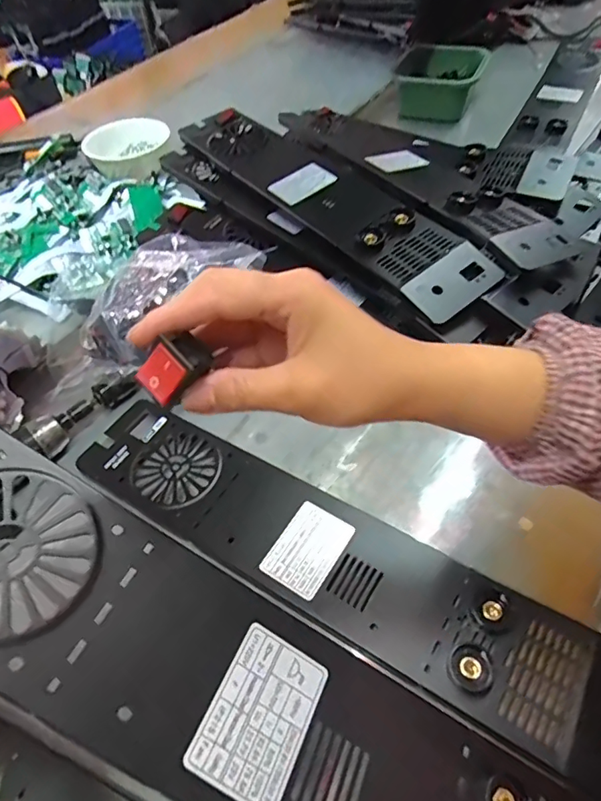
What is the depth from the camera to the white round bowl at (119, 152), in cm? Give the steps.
Opposite edges: (80, 145), (165, 145)
Actual span across the line of sight ≈ 14.3 cm
Span in the image = 165 - 80 = 85 px
Focal length ≈ 510 px
Depth = focal length · actual span / span in the image = 510 · 14.3 / 85 = 85.8 cm
